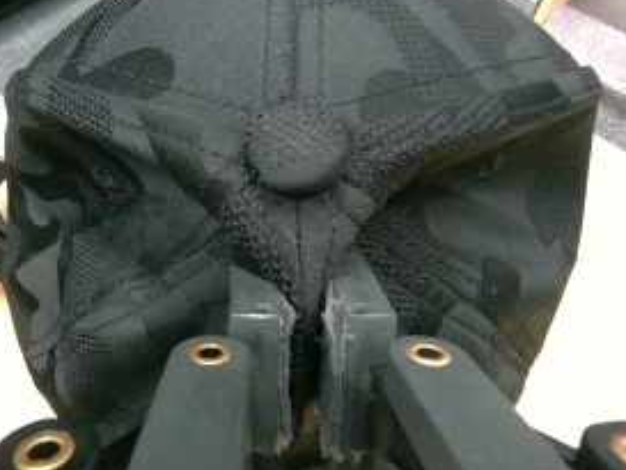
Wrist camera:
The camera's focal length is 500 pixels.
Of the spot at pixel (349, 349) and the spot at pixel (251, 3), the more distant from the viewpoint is the spot at pixel (251, 3).
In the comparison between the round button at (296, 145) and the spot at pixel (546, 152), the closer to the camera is the round button at (296, 145).
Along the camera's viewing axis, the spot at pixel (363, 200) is 10.5 cm out.
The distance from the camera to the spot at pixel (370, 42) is 12.0 cm.
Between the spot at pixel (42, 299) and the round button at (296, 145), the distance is 9.3 cm.
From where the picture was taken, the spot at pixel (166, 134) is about 10.5 cm away.
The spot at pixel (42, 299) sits 13.8 cm from the camera.
